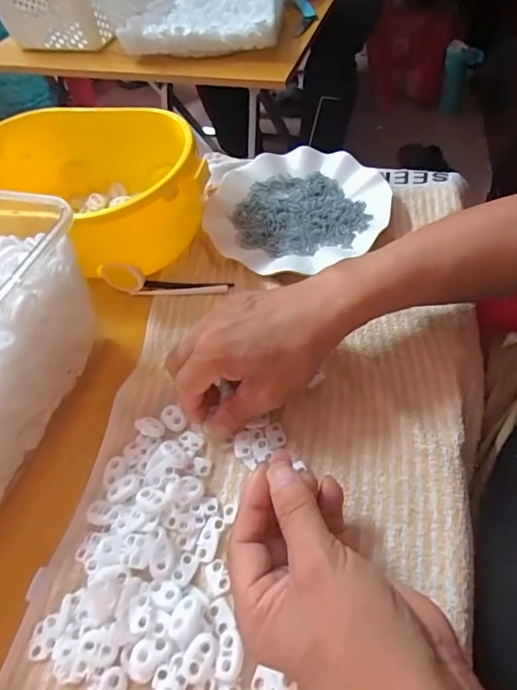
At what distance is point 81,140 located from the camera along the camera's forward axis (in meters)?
0.519

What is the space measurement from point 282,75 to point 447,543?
0.660 metres

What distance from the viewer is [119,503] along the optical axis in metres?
0.368

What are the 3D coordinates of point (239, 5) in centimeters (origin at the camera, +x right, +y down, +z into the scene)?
(-3.5, -57.9, 75.7)

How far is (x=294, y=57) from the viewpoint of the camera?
726 millimetres

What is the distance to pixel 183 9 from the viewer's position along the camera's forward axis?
2.595ft

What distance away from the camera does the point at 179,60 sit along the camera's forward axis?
74.5 centimetres

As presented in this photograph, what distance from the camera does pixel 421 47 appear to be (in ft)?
4.590

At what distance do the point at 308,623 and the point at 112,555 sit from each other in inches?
5.81

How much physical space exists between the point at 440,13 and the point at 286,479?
1.528m

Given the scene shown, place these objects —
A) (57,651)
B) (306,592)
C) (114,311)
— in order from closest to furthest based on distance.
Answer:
(306,592) < (57,651) < (114,311)

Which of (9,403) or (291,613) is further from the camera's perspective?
(9,403)

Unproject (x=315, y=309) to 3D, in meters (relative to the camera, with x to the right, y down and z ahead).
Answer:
(0.040, -0.026, 0.332)

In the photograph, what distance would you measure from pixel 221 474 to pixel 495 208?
0.284m

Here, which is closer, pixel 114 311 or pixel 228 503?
pixel 228 503

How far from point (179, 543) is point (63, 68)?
31.56 inches

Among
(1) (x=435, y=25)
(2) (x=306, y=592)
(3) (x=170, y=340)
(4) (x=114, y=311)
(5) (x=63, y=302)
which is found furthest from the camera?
(1) (x=435, y=25)

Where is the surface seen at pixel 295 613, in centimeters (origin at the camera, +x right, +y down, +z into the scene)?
(2.0, 12.0, 25.7)

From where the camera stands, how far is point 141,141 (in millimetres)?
500

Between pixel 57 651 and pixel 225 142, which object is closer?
pixel 57 651

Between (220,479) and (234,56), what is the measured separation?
66.4cm

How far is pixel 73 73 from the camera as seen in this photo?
2.608 feet

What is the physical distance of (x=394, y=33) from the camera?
4.428ft
